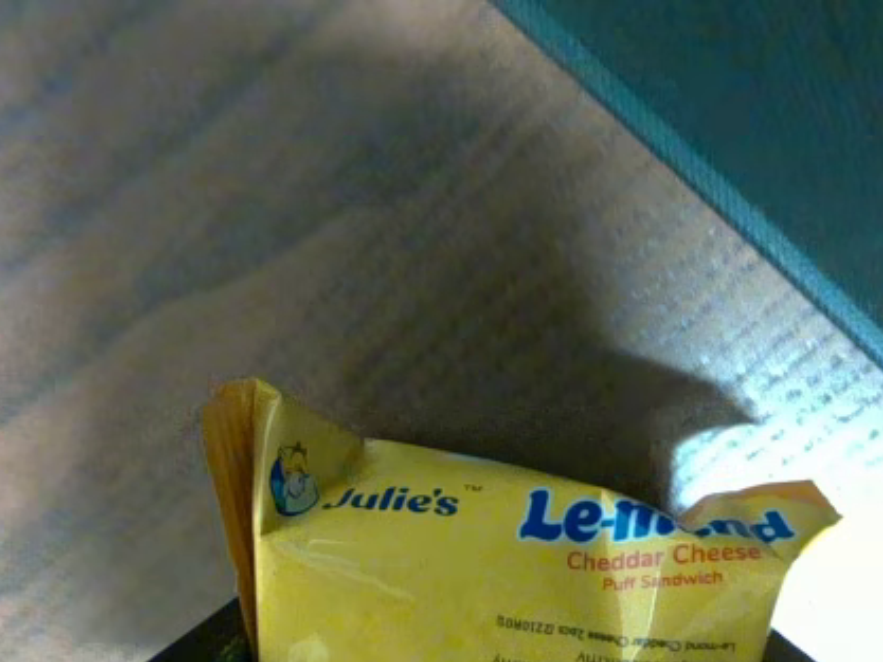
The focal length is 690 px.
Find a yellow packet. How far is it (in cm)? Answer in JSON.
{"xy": [494, 616], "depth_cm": 7.2}
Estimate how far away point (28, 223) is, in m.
0.092
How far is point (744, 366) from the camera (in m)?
0.092
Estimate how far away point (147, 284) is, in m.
0.093
